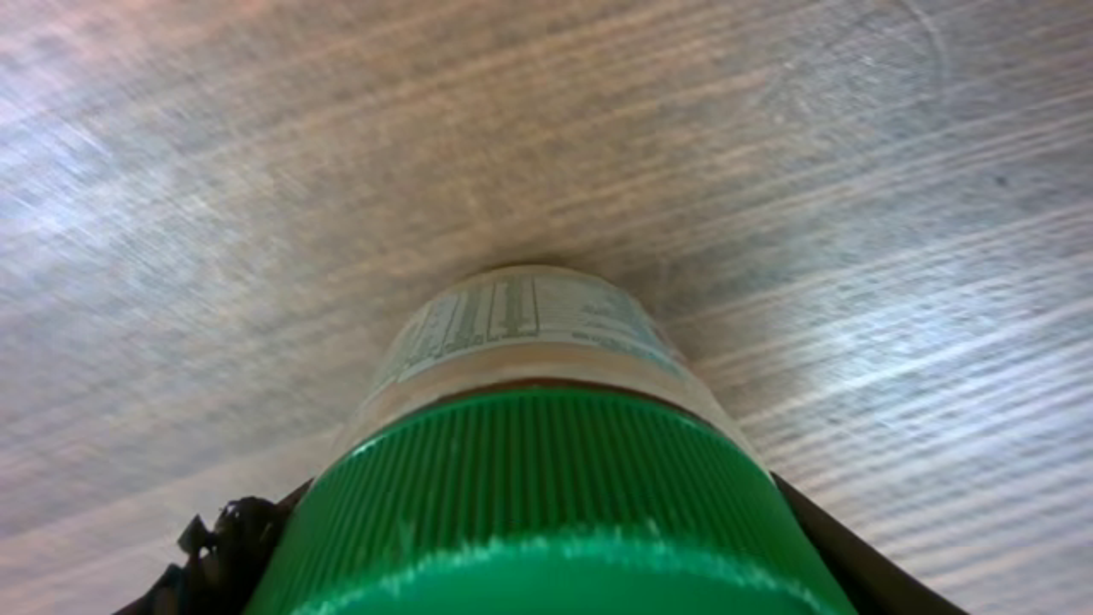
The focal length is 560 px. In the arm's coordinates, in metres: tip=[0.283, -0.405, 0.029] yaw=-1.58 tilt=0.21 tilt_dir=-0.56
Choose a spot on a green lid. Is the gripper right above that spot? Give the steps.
Green lid: at (537, 501)
Where the gripper would land: (526, 407)
Offset right in the image: about -0.004 m
Offset up in the image: about 0.027 m, after correcting for the viewing angle (in raw pixels, the point is below the landing spot)
Image right, in the arm's axes = (cos(yaw), sin(yaw)) = (cos(-1.58), sin(-1.58)) = (-0.009, -1.000)
Image up, in the arm's axes = (-sin(yaw), cos(yaw)) = (1.000, -0.009)
Move = offset right * image right + offset up * image up = -0.004 * (-0.009, -1.000) + 0.027 * (1.000, -0.009) = (0.027, 0.004) m
New position = tip + move = (0.283, -0.405) + (0.027, 0.004) = (0.310, -0.401) m
Distance to move = sqrt(0.027^2 + 0.004^2) = 0.027 m
Lined up (within 0.02 m)? 0.027 >= 0.02, so no
